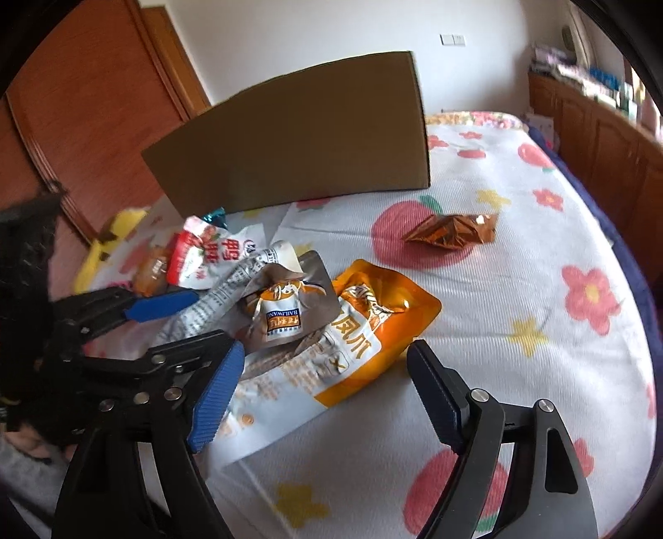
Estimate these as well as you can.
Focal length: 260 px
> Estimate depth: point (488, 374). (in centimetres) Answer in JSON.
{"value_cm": 9.8}
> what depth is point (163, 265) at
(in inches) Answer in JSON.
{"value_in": 8.3}
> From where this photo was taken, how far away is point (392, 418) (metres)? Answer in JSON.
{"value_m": 0.101}
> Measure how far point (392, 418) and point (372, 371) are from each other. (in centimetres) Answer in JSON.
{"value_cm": 2.5}
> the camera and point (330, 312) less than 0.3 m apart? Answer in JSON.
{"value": true}
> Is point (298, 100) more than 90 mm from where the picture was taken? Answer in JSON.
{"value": true}
